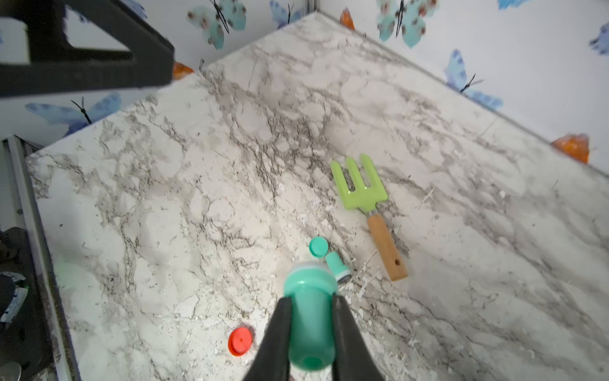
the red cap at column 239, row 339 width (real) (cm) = 2.8
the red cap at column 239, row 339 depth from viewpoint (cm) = 24.9
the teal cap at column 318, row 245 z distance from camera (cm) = 29.5
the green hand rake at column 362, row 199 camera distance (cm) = 32.2
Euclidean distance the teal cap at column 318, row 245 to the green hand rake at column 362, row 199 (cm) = 9.4
